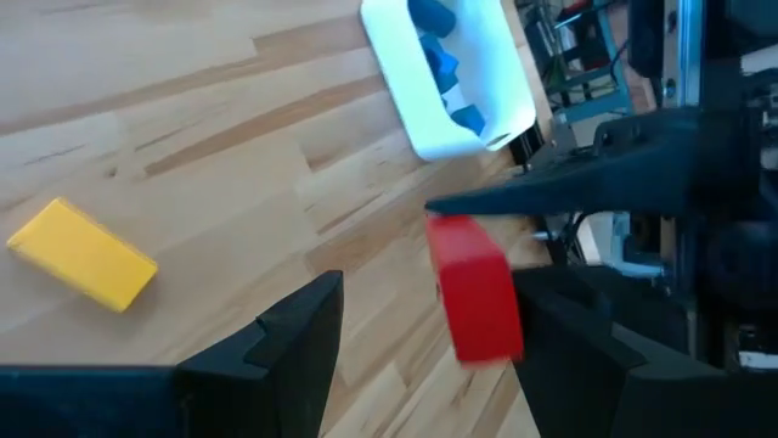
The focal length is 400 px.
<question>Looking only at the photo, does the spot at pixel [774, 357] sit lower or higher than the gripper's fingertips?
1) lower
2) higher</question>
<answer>1)</answer>
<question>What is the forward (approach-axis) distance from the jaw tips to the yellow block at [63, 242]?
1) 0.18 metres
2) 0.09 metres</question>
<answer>2)</answer>
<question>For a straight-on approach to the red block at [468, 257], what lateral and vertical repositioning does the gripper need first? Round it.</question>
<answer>right: 0.01 metres, up: 0.02 metres</answer>
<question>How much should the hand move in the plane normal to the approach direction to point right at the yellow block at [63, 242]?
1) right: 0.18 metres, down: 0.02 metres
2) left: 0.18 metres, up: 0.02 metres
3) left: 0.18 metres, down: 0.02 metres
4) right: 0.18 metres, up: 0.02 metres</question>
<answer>3)</answer>
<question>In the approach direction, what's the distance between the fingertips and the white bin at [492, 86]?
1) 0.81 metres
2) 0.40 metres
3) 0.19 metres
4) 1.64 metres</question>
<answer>2)</answer>
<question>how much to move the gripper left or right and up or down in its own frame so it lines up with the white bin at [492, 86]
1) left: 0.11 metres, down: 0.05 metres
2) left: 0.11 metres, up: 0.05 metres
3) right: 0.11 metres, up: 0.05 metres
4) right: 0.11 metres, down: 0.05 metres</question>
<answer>3)</answer>
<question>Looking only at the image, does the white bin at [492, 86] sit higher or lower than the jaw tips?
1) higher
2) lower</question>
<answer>1)</answer>
